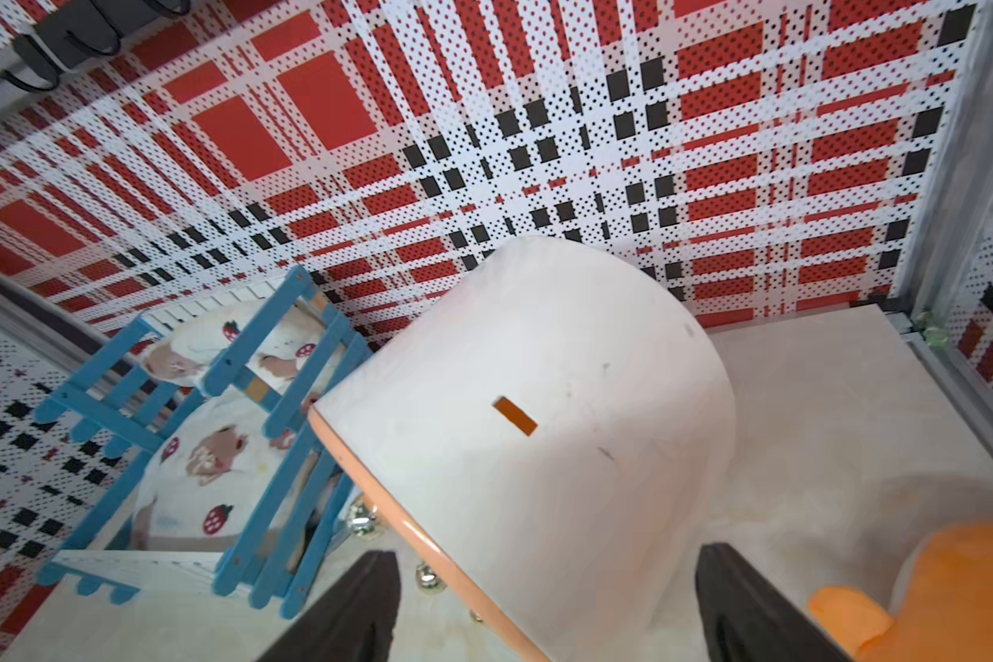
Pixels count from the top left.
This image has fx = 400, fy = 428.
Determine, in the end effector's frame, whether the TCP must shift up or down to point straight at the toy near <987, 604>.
down
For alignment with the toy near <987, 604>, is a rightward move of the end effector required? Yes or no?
yes
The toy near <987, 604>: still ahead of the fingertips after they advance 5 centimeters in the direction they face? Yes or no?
yes
